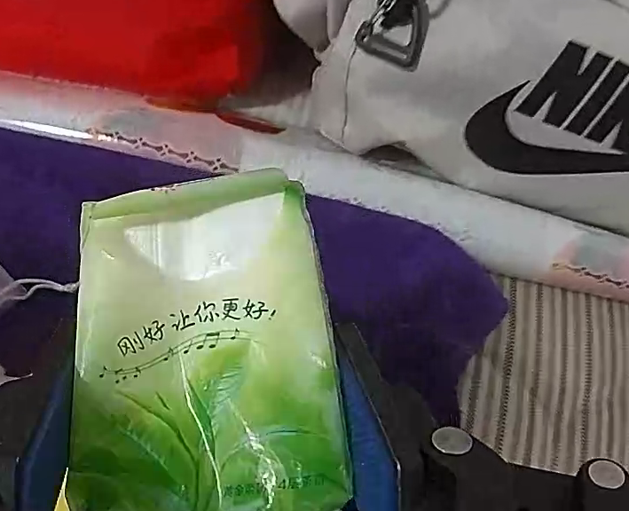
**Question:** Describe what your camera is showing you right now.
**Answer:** A green and white pack with leaf artwork and Chinese writing is in front of the gripper, with purple fabric, a white patterned strip, a red item and a pale Nike bag behind it.

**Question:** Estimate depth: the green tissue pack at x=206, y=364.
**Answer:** 0.10 m.

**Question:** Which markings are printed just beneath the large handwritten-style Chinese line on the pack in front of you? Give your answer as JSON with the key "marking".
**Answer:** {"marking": "music notes on a wavy staff"}

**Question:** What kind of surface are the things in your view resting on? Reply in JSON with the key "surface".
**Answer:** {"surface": "striped fabric"}

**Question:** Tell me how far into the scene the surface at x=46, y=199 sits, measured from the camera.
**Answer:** 0.25 m.

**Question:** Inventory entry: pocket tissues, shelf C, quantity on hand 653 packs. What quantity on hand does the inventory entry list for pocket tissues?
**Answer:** The entry lists 653 packs on hand.

